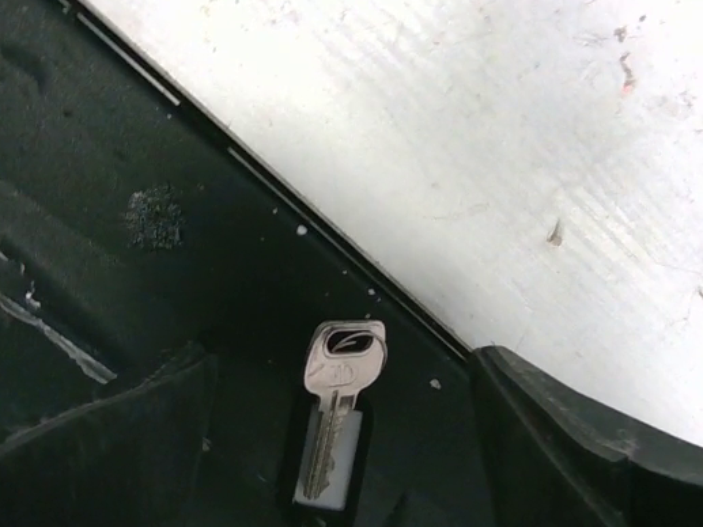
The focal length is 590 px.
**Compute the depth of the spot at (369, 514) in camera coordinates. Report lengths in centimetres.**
17 centimetres, roughly.

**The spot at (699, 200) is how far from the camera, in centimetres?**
It's roughly 16 centimetres from the lens.

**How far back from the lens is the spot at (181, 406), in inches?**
That's 5 inches.

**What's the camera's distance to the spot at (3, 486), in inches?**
I'd say 2 inches.

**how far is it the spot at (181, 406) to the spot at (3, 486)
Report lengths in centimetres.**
It's about 6 centimetres.

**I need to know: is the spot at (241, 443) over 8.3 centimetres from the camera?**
Yes

